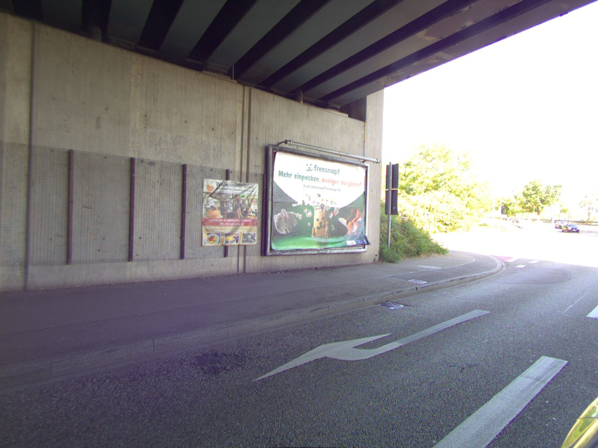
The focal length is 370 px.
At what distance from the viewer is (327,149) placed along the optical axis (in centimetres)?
993

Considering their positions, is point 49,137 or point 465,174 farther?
point 465,174

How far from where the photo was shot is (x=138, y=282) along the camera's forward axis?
7.41 metres

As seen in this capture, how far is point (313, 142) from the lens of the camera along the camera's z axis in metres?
10.5

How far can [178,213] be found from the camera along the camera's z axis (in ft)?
26.4

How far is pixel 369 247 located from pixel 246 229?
15.4ft

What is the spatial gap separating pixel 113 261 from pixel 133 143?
7.50 feet

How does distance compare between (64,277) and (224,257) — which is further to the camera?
(224,257)

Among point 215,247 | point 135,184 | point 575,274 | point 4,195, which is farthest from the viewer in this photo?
point 575,274

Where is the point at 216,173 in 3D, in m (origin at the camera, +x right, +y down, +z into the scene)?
(-1.90, -1.13, 8.60)

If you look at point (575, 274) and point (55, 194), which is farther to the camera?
point (575, 274)

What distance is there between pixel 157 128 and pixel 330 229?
5347mm

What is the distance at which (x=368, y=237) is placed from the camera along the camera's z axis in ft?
37.8

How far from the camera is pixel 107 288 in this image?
681cm

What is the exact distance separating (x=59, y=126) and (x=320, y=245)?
21.8 ft

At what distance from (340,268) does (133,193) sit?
5.61 metres

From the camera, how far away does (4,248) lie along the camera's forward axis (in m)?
6.24

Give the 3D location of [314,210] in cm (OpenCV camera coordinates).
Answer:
(45, -36, 1040)

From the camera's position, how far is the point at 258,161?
9.33 metres

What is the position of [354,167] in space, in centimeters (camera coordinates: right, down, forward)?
(171, -167, 1141)

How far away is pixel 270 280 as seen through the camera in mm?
8259

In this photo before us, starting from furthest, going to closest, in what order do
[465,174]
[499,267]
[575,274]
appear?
[465,174], [499,267], [575,274]

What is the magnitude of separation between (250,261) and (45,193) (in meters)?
4.45
